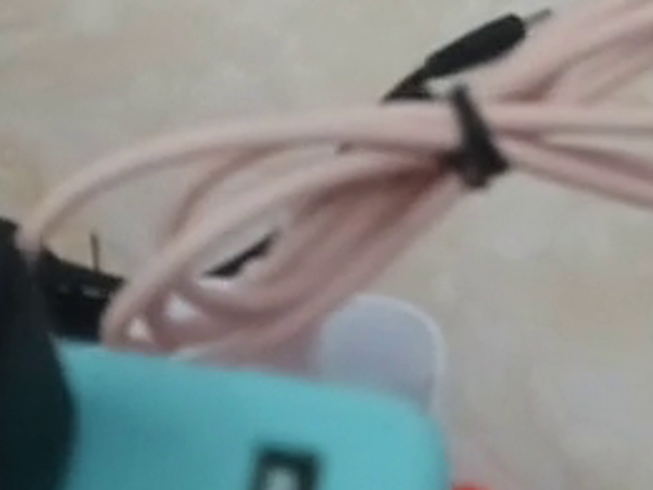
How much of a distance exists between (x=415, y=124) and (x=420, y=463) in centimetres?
5.2

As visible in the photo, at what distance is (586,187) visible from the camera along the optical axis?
0.437 feet

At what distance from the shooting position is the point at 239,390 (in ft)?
0.293

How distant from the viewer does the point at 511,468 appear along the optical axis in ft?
0.790

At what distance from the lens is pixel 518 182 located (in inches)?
11.56

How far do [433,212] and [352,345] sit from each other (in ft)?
0.123

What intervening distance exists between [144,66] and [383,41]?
2.39 inches

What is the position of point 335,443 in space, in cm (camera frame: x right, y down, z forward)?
(0.1, 1.4, 8.7)

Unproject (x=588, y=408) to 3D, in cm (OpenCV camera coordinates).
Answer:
(5.2, 3.2, 25.1)

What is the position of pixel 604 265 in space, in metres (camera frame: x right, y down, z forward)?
(0.061, 0.004, 0.277)

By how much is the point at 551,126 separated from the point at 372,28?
0.204 meters

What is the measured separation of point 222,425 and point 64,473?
1.1 centimetres

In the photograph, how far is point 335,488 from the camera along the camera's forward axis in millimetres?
85

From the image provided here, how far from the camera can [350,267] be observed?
5.49 inches

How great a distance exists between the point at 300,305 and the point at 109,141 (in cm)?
16.7

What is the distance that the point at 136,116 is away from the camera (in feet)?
1.001

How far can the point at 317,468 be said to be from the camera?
3.37 inches

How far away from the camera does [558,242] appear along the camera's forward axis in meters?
0.281
